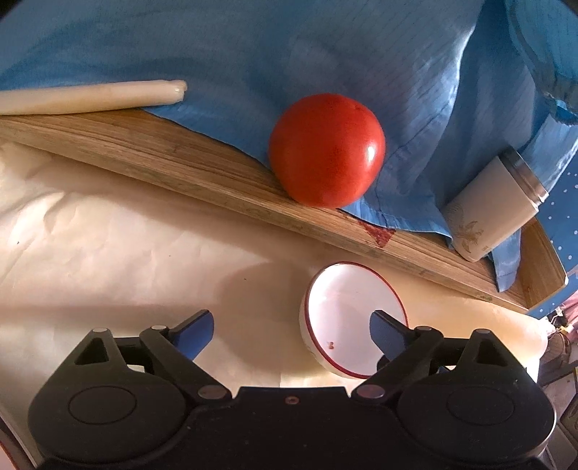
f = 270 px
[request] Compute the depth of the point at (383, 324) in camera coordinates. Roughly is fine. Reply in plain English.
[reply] I'd say 5 in.
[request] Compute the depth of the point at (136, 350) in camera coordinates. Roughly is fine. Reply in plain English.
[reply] I'd say 3 in.
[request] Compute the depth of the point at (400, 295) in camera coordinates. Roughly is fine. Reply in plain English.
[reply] I'd say 9 in.
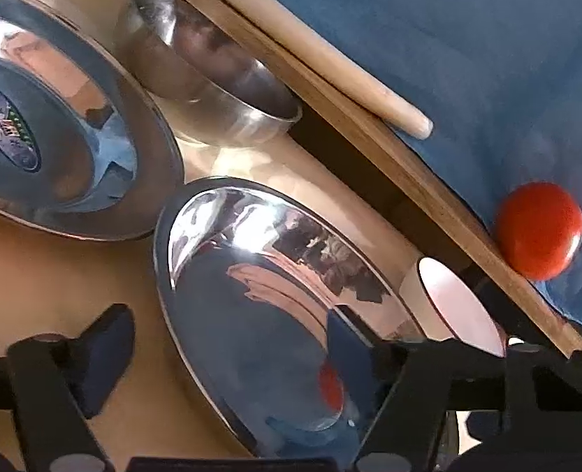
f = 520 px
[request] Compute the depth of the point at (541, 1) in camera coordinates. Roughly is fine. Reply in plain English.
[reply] I'd say 13 in.
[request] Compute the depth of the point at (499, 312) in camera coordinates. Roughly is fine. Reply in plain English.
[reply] I'd say 15 in.
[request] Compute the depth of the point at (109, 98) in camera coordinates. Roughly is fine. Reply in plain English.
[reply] I'd say 9 in.
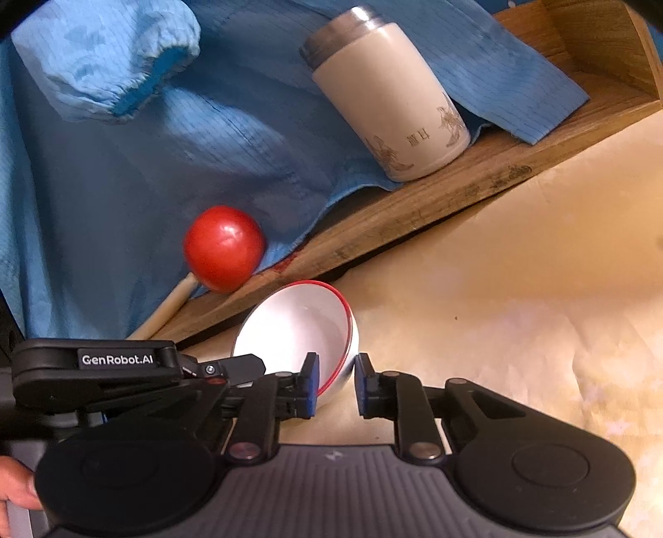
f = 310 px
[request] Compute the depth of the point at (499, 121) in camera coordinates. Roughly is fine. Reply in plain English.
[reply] I'd say 5 in.
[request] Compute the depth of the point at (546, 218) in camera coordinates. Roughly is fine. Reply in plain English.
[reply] I'd say 5 in.
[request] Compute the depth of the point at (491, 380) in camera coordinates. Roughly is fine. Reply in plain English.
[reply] I'd say 5 in.
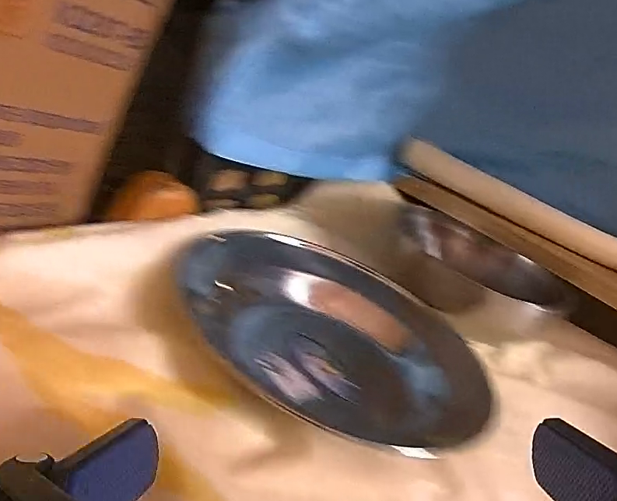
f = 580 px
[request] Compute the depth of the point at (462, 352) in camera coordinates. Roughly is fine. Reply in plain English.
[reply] I'd say 11 in.
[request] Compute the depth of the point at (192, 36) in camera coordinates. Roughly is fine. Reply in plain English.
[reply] I'd say 11 in.
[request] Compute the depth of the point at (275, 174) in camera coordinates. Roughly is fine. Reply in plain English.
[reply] I'd say 15 in.
